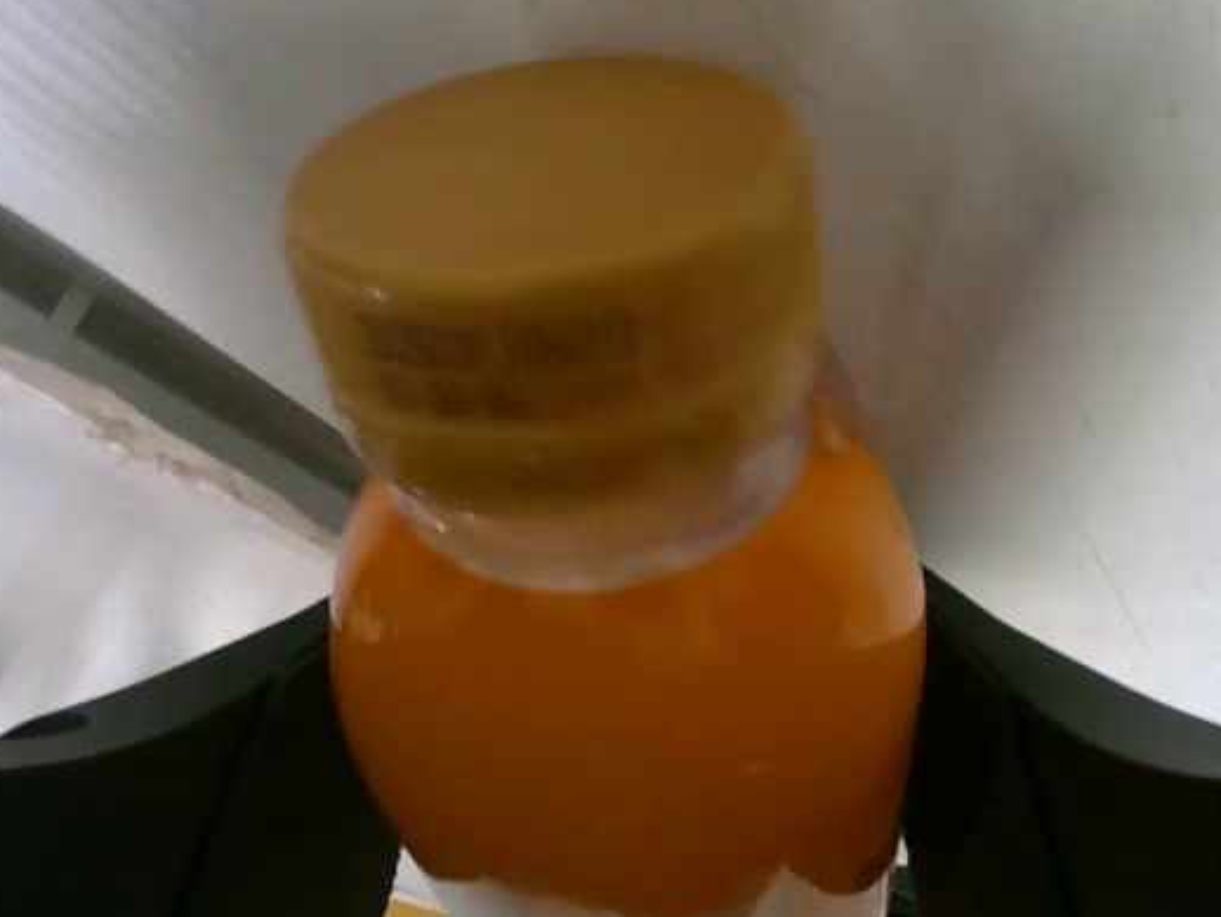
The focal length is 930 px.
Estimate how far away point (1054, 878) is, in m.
0.069
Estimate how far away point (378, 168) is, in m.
0.072
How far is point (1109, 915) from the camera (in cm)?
6.2
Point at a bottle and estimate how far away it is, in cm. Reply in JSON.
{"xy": [630, 640], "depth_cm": 7.9}
